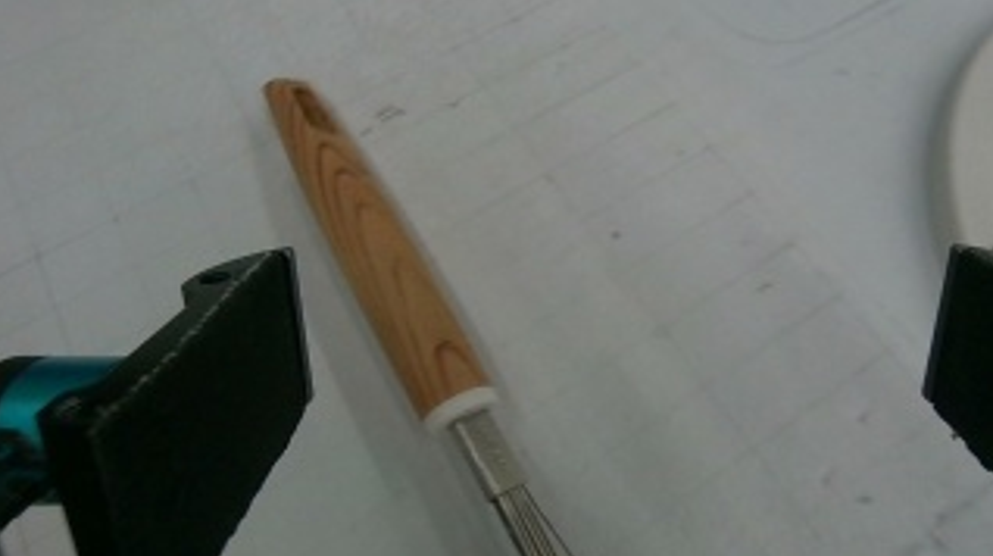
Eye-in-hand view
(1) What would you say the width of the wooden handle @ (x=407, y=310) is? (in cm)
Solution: 1.9 cm
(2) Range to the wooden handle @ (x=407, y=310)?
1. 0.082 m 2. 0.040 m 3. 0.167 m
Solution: 3.
